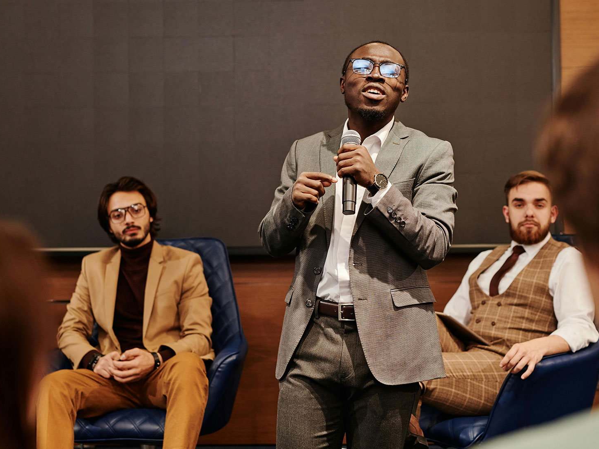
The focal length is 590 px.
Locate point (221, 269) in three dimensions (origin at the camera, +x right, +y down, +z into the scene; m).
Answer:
(-0.37, 0.21, 2.84)

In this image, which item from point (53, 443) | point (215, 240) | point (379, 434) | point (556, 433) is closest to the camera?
point (556, 433)

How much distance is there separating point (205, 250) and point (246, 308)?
400mm

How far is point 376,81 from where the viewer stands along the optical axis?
1.74 meters

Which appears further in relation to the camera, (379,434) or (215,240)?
(215,240)

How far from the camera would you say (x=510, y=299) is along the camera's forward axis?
8.02ft

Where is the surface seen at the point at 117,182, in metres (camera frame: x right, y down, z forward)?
(-0.87, -0.20, 2.86)

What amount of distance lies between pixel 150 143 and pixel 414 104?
4.50ft

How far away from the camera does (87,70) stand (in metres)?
3.11

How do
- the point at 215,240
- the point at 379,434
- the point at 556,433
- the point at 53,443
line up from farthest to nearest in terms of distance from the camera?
the point at 215,240 → the point at 53,443 → the point at 379,434 → the point at 556,433

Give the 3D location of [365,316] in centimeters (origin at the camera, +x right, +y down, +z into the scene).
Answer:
(17, 24, 156)

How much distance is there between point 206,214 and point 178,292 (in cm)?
50

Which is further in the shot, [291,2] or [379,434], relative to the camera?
[291,2]

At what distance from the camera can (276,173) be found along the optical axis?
3057mm

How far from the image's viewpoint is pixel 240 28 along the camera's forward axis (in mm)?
3060

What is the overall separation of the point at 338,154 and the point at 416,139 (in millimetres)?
324

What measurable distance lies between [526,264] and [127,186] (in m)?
1.85

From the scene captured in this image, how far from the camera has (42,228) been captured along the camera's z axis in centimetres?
308

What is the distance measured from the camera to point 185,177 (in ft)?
10.1

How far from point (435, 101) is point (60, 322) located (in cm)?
214

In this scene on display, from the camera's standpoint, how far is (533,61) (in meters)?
3.00

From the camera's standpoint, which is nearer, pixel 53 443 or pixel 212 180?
pixel 53 443

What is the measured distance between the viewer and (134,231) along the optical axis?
2795mm
